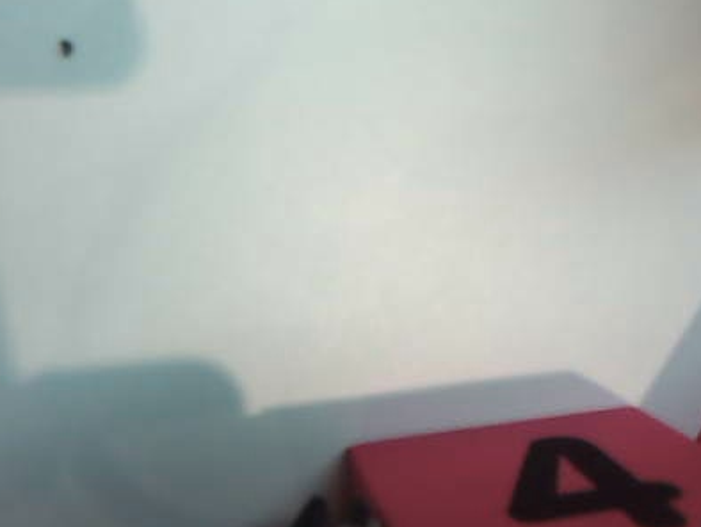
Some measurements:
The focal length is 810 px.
Q1. camera to point (29, 483) distance pls
(A) 23.6 centimetres
(B) 12.1 centimetres
(C) 6.2 centimetres
(D) 45.9 centimetres
A1. (B)

Q2. Please compute the straight-line distance between point (653, 232) and point (29, 483).
(A) 10.4 centimetres
(B) 15.5 centimetres
A2. (A)

Q3. depth of point (257, 522)
(A) 7.9 centimetres
(B) 12.8 centimetres
A3. (B)

Q4. Estimate depth: point (374, 515).
(A) 6.7 centimetres
(B) 10.8 centimetres
A4. (B)

